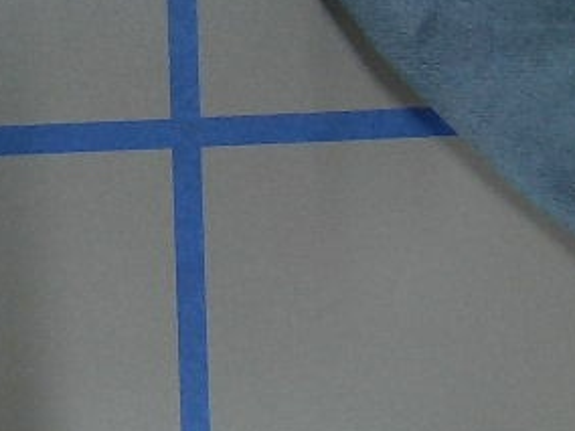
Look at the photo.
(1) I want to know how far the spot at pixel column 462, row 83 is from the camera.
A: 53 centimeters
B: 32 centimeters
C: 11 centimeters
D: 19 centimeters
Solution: B
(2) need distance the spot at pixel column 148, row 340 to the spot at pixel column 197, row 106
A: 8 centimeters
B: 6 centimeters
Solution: A
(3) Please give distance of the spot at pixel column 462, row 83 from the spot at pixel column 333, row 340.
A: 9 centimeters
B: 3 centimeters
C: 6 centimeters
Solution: A
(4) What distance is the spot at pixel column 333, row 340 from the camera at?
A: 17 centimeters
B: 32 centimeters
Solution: B
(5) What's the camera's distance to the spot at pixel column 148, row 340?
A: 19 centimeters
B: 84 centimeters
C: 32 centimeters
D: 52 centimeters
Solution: C
